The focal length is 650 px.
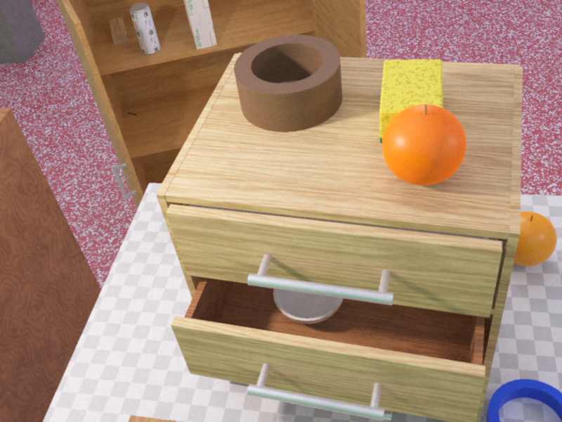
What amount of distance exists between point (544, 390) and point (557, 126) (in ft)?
5.900

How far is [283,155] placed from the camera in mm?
646

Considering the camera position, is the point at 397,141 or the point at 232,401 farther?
the point at 232,401

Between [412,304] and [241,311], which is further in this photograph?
[241,311]

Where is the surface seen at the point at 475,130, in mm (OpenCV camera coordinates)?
(193, -80, 639)

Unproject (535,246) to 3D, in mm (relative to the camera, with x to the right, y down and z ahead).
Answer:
(346, 48, 877)

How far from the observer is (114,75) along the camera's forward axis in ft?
6.972

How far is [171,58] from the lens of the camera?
5.898 ft

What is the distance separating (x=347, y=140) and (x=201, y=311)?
0.809ft

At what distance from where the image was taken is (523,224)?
88.9cm

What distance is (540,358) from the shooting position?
2.694 feet

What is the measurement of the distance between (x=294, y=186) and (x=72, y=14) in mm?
979

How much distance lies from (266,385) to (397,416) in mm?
191

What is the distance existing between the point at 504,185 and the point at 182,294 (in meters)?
0.537

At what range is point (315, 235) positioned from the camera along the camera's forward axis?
58.9 cm

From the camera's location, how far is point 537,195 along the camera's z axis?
3.348ft

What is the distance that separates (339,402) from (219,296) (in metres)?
0.209

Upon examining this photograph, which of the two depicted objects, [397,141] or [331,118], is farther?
[331,118]

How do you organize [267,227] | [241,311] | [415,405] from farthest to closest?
[241,311] → [415,405] → [267,227]

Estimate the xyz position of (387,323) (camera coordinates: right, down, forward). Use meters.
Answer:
(0.123, 0.130, 0.743)

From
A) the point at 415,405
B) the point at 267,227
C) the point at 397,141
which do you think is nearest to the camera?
the point at 397,141

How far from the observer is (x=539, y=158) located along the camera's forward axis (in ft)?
7.324

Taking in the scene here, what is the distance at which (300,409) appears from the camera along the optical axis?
80.9 centimetres
